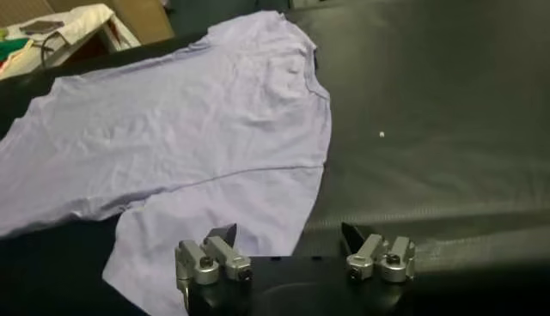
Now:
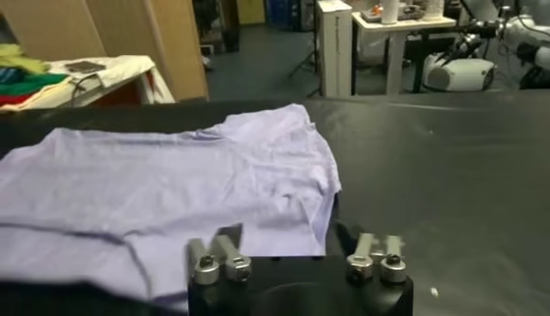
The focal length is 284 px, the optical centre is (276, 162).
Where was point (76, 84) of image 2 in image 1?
[41, 46]
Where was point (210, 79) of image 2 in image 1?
[172, 20]
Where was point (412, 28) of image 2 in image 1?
out of view
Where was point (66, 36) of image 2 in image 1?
out of view
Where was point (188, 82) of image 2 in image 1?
[150, 27]
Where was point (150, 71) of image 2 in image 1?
[111, 20]
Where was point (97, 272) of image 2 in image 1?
[136, 183]
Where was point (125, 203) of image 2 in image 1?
[137, 133]
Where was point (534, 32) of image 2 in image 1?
out of view
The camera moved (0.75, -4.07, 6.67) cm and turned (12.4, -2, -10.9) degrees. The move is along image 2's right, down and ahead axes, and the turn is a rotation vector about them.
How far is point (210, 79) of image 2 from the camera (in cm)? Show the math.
In image 1: (172, 20)
Lens distortion: small
With the camera's turn undone = (172, 20) rotated by (-12.4, 2, 10.9) degrees = (212, 77)
Shift in x = 212 - 210 = 2 px, too small to triangulate
Depth ≈ 355.8 cm
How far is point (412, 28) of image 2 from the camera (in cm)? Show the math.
In image 1: out of view, so can't triangulate
Depth ≈ 114.5 cm
